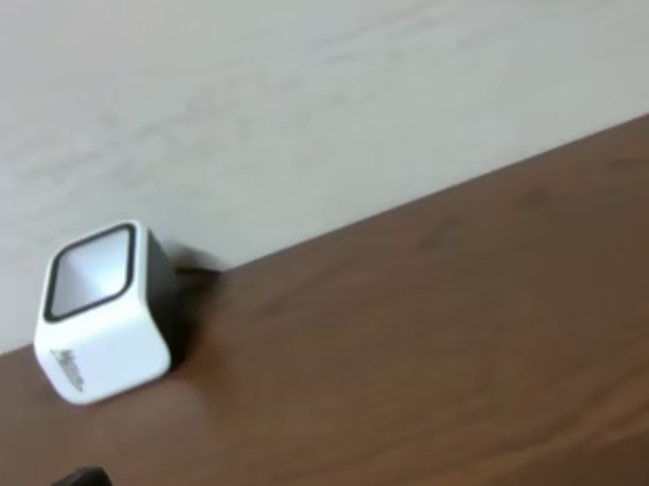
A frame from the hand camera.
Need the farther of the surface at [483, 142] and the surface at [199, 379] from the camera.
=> the surface at [483, 142]
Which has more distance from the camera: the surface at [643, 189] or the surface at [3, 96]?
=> the surface at [3, 96]
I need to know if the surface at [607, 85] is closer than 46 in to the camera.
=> yes
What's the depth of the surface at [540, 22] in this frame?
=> 21.1 in
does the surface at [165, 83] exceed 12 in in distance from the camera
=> yes
